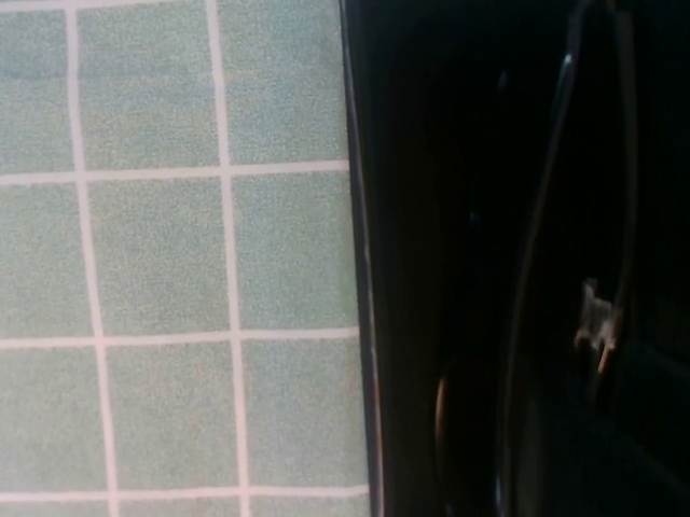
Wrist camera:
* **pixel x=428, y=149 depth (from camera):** 15.4 cm
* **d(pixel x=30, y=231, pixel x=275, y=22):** 9.2 cm
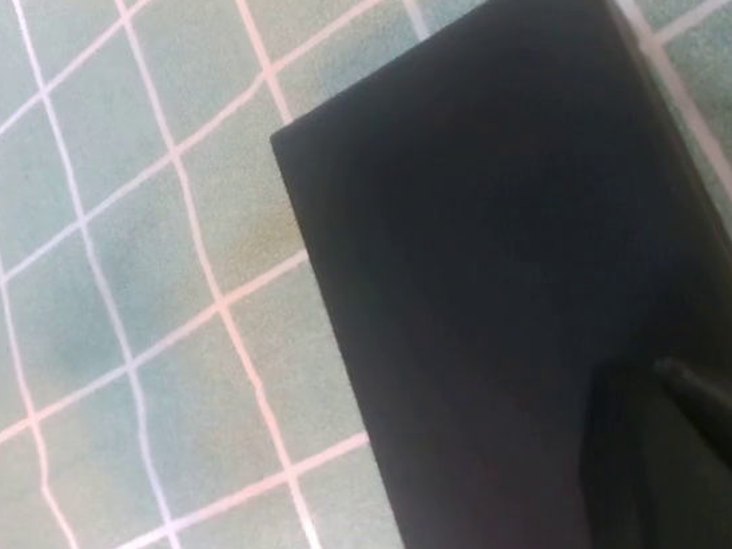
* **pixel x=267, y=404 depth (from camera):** 20.8 cm
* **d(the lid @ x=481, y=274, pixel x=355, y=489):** 7.6 cm
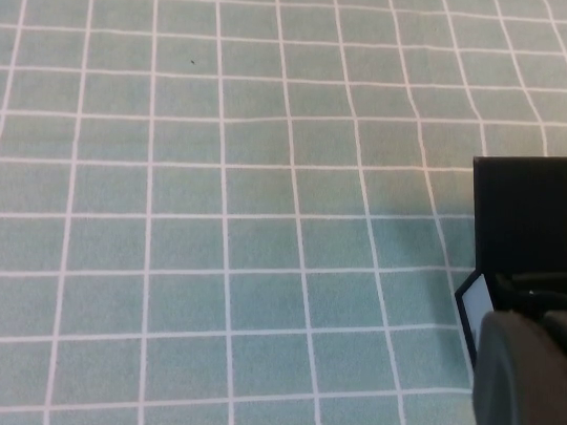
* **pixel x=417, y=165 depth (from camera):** 45.2 cm
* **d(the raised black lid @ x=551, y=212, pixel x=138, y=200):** 25.5 cm
